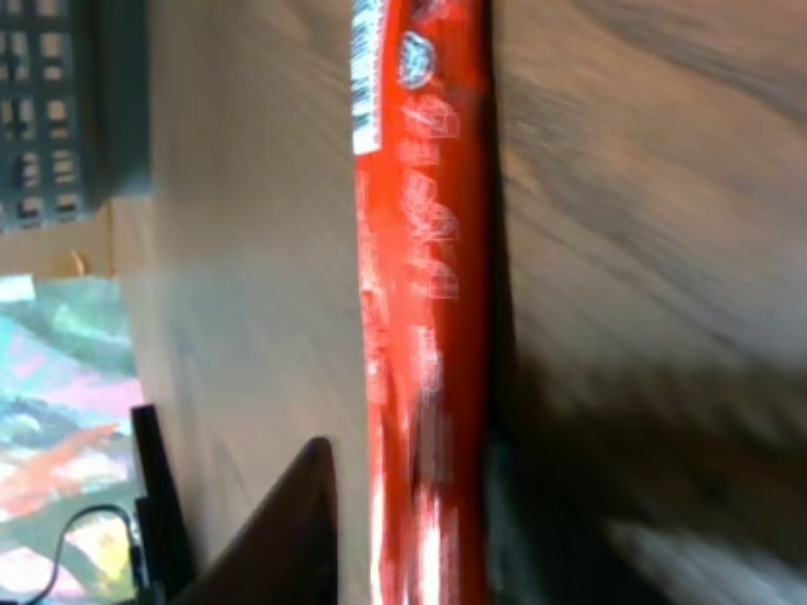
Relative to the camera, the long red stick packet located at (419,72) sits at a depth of 9 cm.
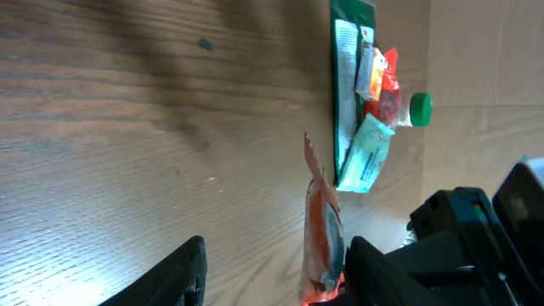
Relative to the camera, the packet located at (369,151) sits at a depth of 45 cm.
